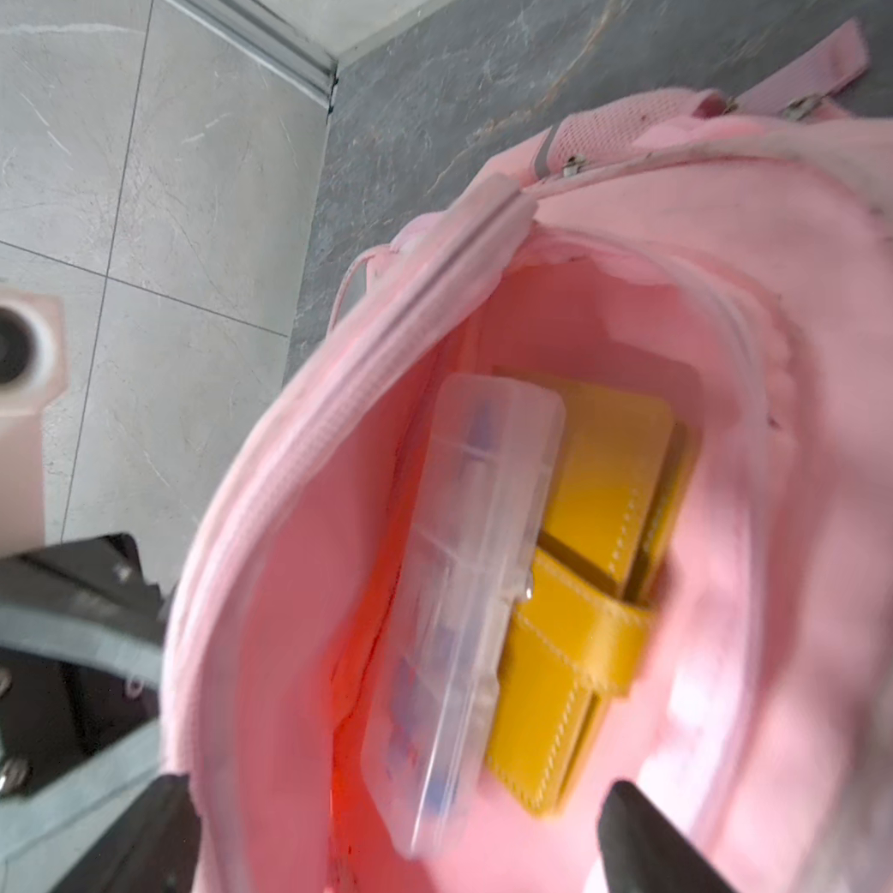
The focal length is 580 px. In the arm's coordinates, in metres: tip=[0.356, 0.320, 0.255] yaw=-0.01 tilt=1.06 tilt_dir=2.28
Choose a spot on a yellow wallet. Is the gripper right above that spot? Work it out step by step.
Yellow wallet: at (596, 566)
Where the gripper would land: (597, 750)
Error right in the picture ≈ 0.007 m
Error up in the picture ≈ 0.039 m
Picture right, in the arm's axes = (cos(yaw), sin(yaw)) = (cos(-0.01), sin(-0.01)) = (1.000, -0.010)
Picture up, in the arm's axes = (-sin(yaw), cos(yaw)) = (0.010, 1.000)
Move = error right × picture right + error up × picture up = 0.007 × (1.000, -0.010) + 0.039 × (0.010, 1.000) = (0.007, 0.039) m
New position = tip + move = (0.356, 0.320) + (0.007, 0.039) = (0.363, 0.359) m
Length of the move = √(0.007² + 0.039²) = 0.040 m
Lined up (within 0.02 m)? 0.040 ≥ 0.02, so no
